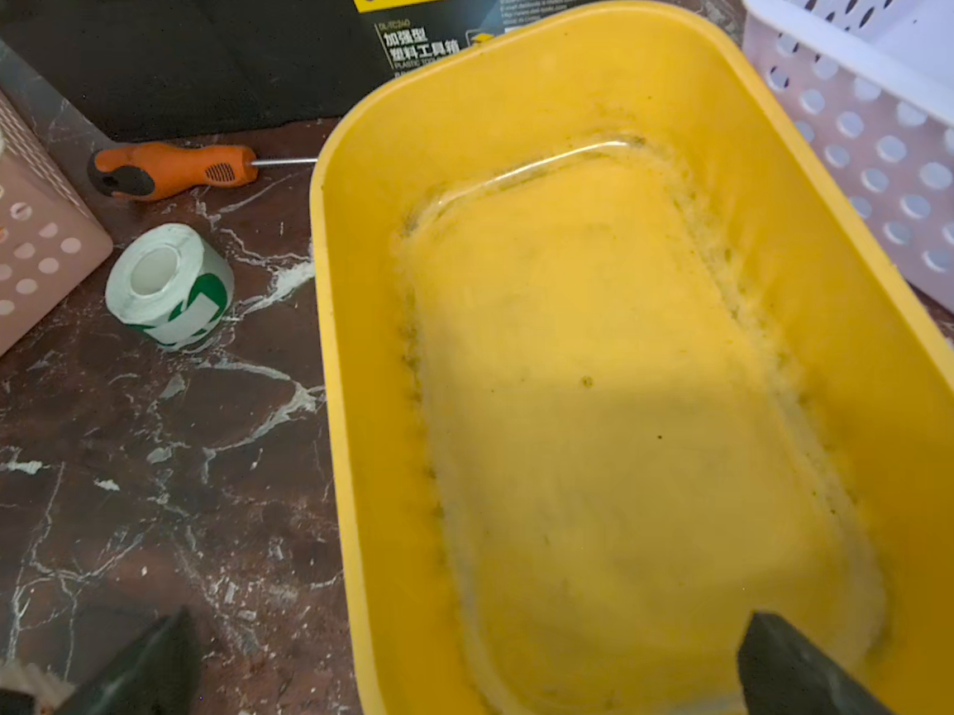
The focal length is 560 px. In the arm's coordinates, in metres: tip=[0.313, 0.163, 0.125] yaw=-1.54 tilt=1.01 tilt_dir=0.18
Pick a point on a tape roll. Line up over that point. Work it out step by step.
Tape roll: pixel (167, 285)
Going straight down, the gripper lands at: (542, 661)
Offset right in the picture ≈ -0.168 m
Offset up in the picture ≈ 0.146 m
Picture right, in the arm's axes = (cos(yaw), sin(yaw)) = (cos(-1.54), sin(-1.54)) = (0.031, -1.000)
Picture up, in the arm's axes = (-sin(yaw), cos(yaw)) = (1.000, 0.031)
Move = offset right · picture right + offset up · picture up = -0.168 · (0.031, -1.000) + 0.146 · (1.000, 0.031) = (0.141, 0.173) m
Goal = tip + move = (0.313, 0.163) + (0.141, 0.173) = (0.454, 0.336) m
Distance to move = √(0.141² + 0.173²) = 0.223 m
Lined up already (within 0.02 m)? 0.223 ≥ 0.02, so no
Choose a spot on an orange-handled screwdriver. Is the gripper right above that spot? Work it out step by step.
Orange-handled screwdriver: pixel (174, 171)
Going straight down, the gripper lands at: (542, 661)
Offset right in the picture ≈ -0.190 m
Offset up in the picture ≈ 0.225 m
Picture right, in the arm's axes = (cos(yaw), sin(yaw)) = (cos(-1.54), sin(-1.54)) = (0.031, -1.000)
Picture up, in the arm's axes = (-sin(yaw), cos(yaw)) = (1.000, 0.031)
Move = offset right · picture right + offset up · picture up = -0.190 · (0.031, -1.000) + 0.225 · (1.000, 0.031) = (0.219, 0.197) m
Goal = tip + move = (0.313, 0.163) + (0.219, 0.197) = (0.532, 0.360) m
Distance to move = √(0.219² + 0.197²) = 0.295 m
Lined up (within 0.02 m)? 0.295 ≥ 0.02, so no
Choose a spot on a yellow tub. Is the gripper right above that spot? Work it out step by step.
Yellow tub: pixel (610, 394)
Going straight down, the gripper lands at: (542, 661)
Offset right in the picture ≈ 0.033 m
Offset up in the picture ≈ 0.085 m
Picture right, in the arm's axes = (cos(yaw), sin(yaw)) = (cos(-1.54), sin(-1.54)) = (0.031, -1.000)
Picture up, in the arm's axes = (-sin(yaw), cos(yaw)) = (1.000, 0.031)
Move = offset right · picture right + offset up · picture up = 0.033 · (0.031, -1.000) + 0.085 · (1.000, 0.031) = (0.086, -0.030) m
Goal = tip + move = (0.313, 0.163) + (0.086, -0.030) = (0.399, 0.133) m
Distance to move = √(0.086² + (-0.030)²) = 0.091 m
Lined up (within 0.02 m)? 0.091 ≥ 0.02, so no
